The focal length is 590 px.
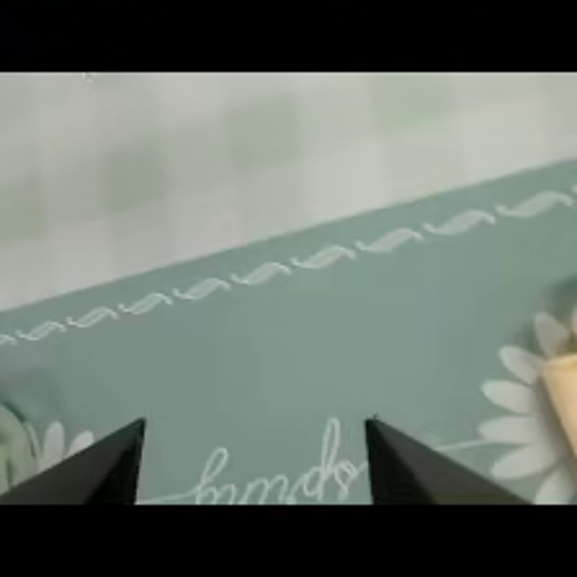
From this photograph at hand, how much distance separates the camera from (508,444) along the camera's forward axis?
31.0 cm

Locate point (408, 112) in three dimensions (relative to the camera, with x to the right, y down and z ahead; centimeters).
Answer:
(8.8, -11.6, 32.8)

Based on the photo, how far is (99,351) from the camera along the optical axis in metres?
0.38

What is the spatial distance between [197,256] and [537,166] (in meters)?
0.19

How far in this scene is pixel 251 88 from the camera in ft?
1.16

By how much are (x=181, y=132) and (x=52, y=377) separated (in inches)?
6.97

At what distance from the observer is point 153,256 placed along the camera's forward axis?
0.37 metres

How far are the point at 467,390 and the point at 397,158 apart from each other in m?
0.13

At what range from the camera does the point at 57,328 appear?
0.38 m

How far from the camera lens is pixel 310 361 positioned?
0.34 m

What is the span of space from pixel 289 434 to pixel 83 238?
180mm

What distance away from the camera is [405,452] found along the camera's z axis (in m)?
0.17

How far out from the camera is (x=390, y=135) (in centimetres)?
33.0

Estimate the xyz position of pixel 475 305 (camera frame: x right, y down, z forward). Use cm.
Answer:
(12.0, -0.8, 31.4)

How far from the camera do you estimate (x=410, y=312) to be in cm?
32.3

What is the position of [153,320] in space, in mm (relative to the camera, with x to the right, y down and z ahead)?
(-60, 0, 367)

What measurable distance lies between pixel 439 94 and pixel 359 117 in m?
0.04

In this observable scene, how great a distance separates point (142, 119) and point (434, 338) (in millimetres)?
222
